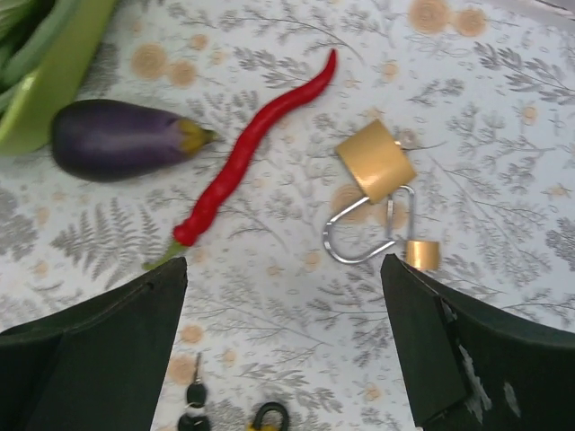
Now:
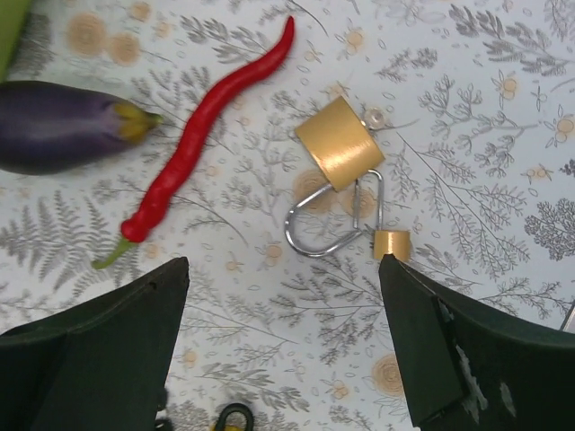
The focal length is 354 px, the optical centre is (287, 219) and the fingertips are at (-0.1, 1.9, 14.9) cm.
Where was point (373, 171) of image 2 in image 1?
[405, 187]
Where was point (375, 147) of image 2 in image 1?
[408, 165]
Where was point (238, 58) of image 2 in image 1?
[284, 84]
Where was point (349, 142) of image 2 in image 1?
[384, 160]
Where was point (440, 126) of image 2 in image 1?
[466, 147]
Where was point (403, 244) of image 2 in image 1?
[433, 254]
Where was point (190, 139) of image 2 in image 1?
[239, 154]
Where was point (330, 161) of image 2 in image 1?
[366, 176]
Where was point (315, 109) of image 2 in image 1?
[353, 130]
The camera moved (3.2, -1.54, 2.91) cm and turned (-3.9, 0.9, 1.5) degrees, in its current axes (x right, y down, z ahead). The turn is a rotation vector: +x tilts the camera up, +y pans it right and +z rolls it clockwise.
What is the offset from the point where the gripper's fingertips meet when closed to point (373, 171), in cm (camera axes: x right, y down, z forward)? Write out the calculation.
In image 1: (405, 187)
Lens distortion: small
With the camera's turn undone = (405, 187) rotated by (3.9, -0.9, -1.5) degrees = (399, 160)
Parallax in x = 399 - 373 = 26 px
Pixels from centre = 399 - 287 = 112 px
Depth = (focal length * move right - pixels from centre * move ahead) / parallax = (354 * 3.2 - 112 * 2.91) / 26 = (1132.8 - 325.92) / 26 = 806.88 / 26 = 31.0 cm
Right of the camera = (x - centre x) * depth / focal length = (373 - 287) * 31.0 / 354 = 7.5 cm
Down from the camera = (y - centre y) * depth / focal length = (171 - 219) * 31.0 / 354 = -4.2 cm
Offset = (right, down, depth) - fingertips = (7.5, -4.2, 31.0) - (-0.1, 1.9, 14.9) = (7.6, -6.1, 16.1) cm
Would closing now pinch that exact spot? no
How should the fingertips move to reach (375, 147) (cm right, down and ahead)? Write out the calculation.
In image 1: (408, 165)
Lens distortion: small
With the camera's turn undone = (408, 165) rotated by (3.9, -0.9, -1.5) degrees = (402, 137)
Parallax in x = 402 - 375 = 27 px
Pixels from centre = 402 - 287 = 115 px
Depth = (focal length * move right - pixels from centre * move ahead) / parallax = (354 * 3.2 - 115 * 2.91) / 27 = (1132.8 - 334.65) / 27 = 798.15 / 27 = 29.6 cm
Right of the camera = (x - centre x) * depth / focal length = (375 - 287) * 29.6 / 354 = 7.4 cm
Down from the camera = (y - centre y) * depth / focal length = (147 - 219) * 29.6 / 354 = -6.0 cm
Offset = (right, down, depth) - fingertips = (7.4, -6.0, 29.6) - (-0.1, 1.9, 14.9) = (7.5, -7.9, 14.7) cm
Would closing now pinch that exact spot? no
